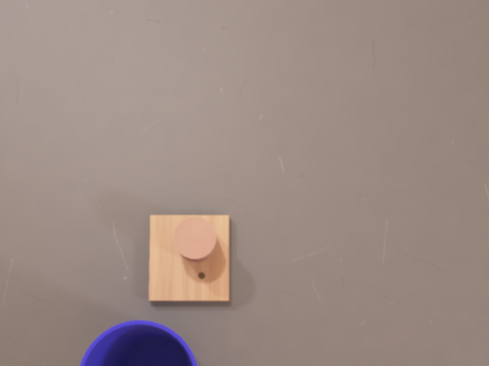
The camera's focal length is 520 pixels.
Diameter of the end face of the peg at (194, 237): 38 mm
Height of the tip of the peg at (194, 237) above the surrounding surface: 35 mm
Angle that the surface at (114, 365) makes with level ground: 82 degrees
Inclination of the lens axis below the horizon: 76 degrees
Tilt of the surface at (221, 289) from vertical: 90 degrees
